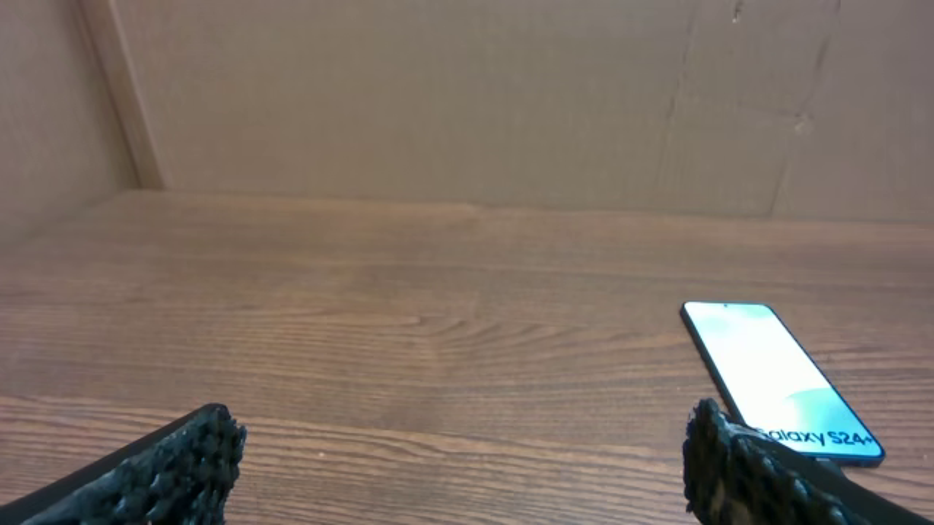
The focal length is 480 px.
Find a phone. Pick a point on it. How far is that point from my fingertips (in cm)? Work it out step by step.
Where the fingertips would meet: at (463, 431), depth ≈ 9.5 cm
Phone: at (782, 398), depth ≈ 31.8 cm
Ahead = object depth - fingertip depth = 31.8 - 9.5 = 22.3 cm
Right of the fingertips ≈ 21.4 cm
Down from the fingertips ≈ 5.8 cm
Distance = √(ahead² + right² + down²) = √(22.3² + 21.4² + 5.8²) = 31.4 cm
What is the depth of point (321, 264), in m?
0.495
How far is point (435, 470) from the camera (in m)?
0.281
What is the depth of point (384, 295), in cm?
44.4
